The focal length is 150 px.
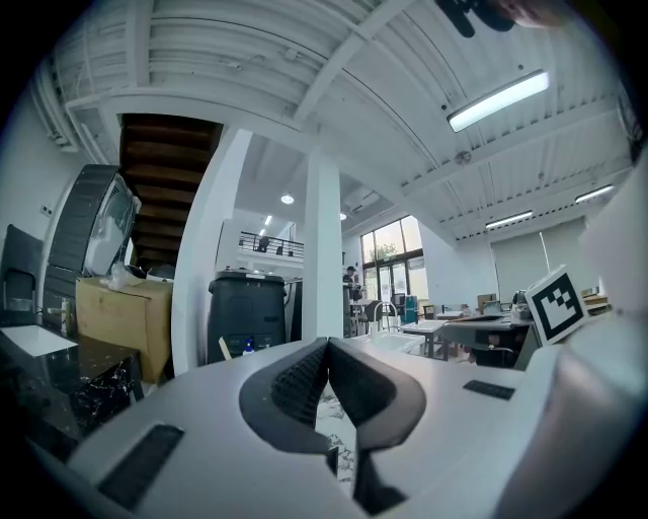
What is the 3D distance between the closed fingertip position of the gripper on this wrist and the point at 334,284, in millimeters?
935

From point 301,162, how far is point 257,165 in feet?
4.481

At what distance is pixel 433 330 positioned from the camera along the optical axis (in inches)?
57.68

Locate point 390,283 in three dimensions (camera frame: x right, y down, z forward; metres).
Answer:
(2.632, 0.915, 5.936)

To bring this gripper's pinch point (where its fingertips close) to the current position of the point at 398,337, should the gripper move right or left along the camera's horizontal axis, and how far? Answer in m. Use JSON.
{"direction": "right", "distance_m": 0.674}

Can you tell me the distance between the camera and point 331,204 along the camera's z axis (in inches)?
46.34

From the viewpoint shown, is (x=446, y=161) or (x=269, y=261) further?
(x=269, y=261)

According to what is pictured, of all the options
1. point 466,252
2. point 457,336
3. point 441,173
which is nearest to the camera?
point 457,336

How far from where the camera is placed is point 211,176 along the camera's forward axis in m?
0.900

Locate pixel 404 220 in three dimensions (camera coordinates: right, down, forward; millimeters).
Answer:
(3279, -1690, 5860)

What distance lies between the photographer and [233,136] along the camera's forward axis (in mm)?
1040

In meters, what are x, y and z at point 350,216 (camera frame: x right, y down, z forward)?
(1.138, -2.027, 6.748)

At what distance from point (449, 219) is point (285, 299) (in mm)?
3969

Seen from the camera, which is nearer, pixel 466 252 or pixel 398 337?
pixel 398 337

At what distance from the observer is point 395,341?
127.9 centimetres

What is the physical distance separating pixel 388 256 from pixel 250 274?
6.063 meters

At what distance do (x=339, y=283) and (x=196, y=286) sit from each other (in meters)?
1.030

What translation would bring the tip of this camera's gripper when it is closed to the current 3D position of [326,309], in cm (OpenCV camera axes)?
(-0.3, 26.2, 85.3)

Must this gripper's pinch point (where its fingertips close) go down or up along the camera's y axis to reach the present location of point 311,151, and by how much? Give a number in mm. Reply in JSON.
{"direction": "up", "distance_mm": 1230}

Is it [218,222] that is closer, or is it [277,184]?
[218,222]

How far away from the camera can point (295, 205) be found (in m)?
6.053

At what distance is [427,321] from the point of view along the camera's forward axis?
1.908 metres

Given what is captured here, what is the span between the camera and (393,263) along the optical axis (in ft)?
19.625

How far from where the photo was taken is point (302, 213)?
657.8cm

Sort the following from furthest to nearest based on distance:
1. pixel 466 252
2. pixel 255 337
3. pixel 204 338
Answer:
pixel 466 252 → pixel 204 338 → pixel 255 337

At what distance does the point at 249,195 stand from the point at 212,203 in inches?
200.39

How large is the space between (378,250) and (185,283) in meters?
6.660
